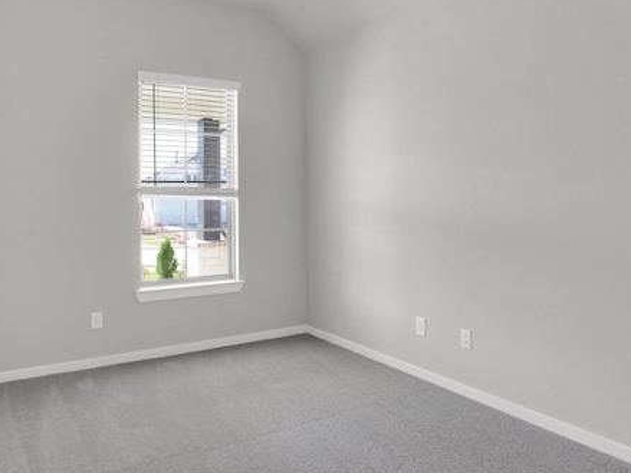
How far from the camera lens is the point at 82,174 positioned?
369 cm

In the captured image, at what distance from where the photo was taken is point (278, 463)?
7.91 feet

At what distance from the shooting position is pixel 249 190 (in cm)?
446

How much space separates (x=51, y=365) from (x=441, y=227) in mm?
2830

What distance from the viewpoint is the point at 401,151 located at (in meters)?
3.76

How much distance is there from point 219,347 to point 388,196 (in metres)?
1.84

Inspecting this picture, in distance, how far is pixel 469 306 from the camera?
129 inches

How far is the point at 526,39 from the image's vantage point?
2907 millimetres

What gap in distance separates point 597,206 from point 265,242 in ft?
8.65

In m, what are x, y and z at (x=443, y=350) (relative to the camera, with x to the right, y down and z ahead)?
(0.82, 0.73, 3.47)

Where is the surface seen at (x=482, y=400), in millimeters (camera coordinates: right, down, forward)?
(980, 969, 3192)

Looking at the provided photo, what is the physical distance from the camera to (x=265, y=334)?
4.56 meters

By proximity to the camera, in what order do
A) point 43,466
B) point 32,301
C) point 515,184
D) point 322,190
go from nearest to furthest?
point 43,466 → point 515,184 → point 32,301 → point 322,190

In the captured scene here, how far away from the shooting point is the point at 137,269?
12.9ft

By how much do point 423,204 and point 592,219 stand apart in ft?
3.76

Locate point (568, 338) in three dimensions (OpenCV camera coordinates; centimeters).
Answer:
(127, 51, 275)

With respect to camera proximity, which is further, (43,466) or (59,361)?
(59,361)

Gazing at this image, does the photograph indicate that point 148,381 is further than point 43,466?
Yes

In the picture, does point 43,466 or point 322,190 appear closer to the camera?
point 43,466

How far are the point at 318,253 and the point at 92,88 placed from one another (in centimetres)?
223

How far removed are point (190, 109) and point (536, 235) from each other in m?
2.73

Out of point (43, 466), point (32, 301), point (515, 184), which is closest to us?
point (43, 466)

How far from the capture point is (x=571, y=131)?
2.71m
